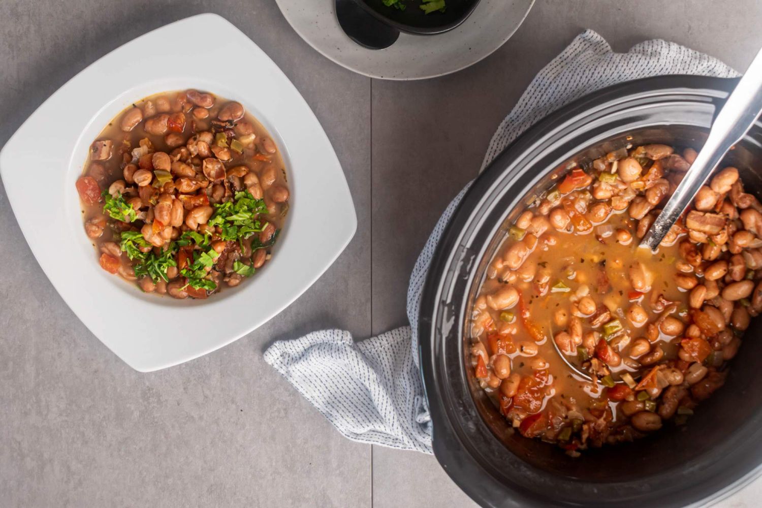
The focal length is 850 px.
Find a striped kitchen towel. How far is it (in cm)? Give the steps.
Position in the image: (390, 357)
Opposite edges: (329, 418), (645, 41)
Span in the image = sqrt((645 - 329)^2 + (418 - 41)^2) = 492 px
Actual span: about 36.2 cm
Distance = focal length * actual span / span in the image = 850 * 36.2 / 492 = 62.5 cm
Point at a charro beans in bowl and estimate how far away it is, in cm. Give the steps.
Position in the image: (183, 195)
Opposite edges: (88, 236), (279, 152)
Span in the image = sqrt((279 - 88)^2 + (236 - 152)^2) = 209 px
Actual span: about 15.2 cm
Distance = focal length * actual span / span in the image = 850 * 15.2 / 209 = 61.8 cm
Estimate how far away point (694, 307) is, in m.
0.574
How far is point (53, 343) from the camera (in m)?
0.656
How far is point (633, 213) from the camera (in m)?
0.564
